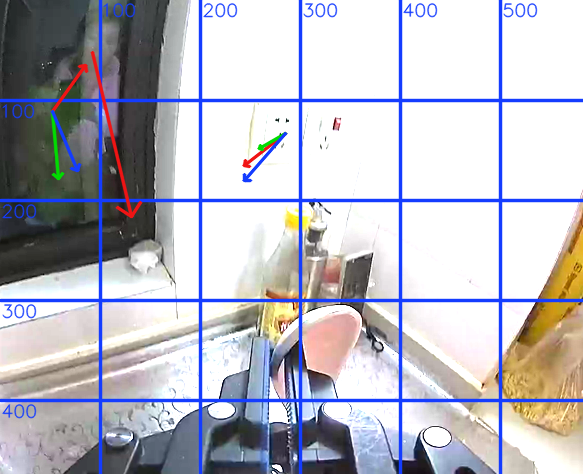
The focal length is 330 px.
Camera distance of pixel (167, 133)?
37.0 cm
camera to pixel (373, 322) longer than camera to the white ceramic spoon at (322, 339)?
yes
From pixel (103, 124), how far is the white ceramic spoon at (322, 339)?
44.6 cm
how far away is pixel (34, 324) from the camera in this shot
31.2 cm
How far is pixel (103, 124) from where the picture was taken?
39.8 cm
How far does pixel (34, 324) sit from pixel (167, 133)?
30.5 cm
